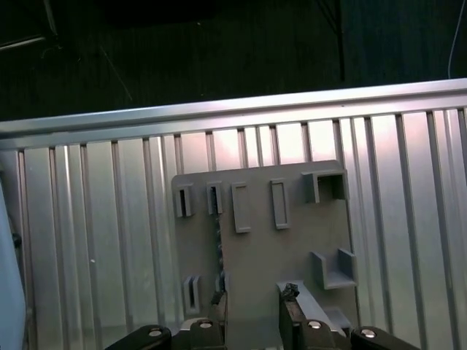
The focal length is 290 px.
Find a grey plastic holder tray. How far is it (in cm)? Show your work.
Pixel: (284, 218)
Endpoints: (179, 265), (351, 249)
Apparent span = √((351 − 179)² + (265 − 249)²) = 173 px
Actual span ≈ 20.8 cm
Depth = focal length × actual span / apparent span = 290 × 20.8 / 173 = 34.9 cm
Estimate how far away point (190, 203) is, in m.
0.333
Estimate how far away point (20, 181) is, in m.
0.354
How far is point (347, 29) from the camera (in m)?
1.169
